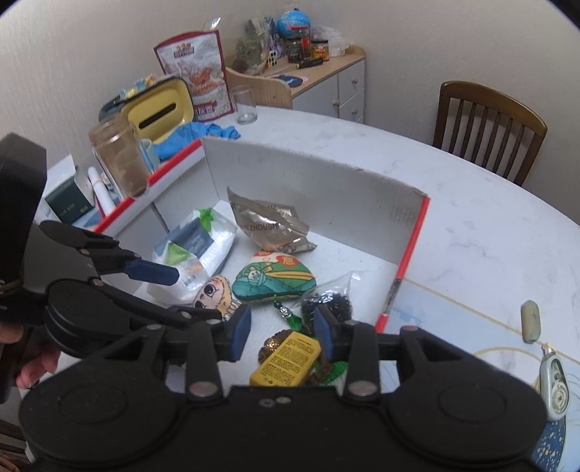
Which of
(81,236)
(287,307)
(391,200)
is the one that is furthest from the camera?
(287,307)

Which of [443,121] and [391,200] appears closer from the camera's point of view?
[391,200]

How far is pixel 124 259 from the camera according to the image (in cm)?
18.9

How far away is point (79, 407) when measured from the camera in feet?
0.127

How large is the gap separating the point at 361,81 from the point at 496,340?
1048 millimetres

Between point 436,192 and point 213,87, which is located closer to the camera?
point 436,192

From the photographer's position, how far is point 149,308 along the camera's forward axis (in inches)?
5.66

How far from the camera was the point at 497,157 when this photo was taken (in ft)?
2.559

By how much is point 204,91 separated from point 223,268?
462 millimetres

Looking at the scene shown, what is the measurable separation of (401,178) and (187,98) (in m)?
0.482

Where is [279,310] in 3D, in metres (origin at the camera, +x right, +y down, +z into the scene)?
(-0.004, 0.062, 0.265)

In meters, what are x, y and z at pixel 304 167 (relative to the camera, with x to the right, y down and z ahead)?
(0.022, -0.084, 0.272)

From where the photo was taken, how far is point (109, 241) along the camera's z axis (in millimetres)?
192

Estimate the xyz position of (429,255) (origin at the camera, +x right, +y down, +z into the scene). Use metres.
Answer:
(0.178, 0.008, 0.298)

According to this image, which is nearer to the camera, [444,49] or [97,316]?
[97,316]

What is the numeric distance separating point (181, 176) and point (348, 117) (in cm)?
83.4

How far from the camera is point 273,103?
0.607 meters

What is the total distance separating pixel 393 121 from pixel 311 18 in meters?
0.588

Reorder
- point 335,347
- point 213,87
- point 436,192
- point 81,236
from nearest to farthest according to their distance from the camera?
point 335,347
point 81,236
point 436,192
point 213,87

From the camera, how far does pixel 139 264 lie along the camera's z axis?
7.75 inches

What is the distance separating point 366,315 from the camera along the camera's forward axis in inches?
10.32

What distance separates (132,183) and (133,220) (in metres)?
0.069

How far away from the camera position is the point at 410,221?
0.777 ft
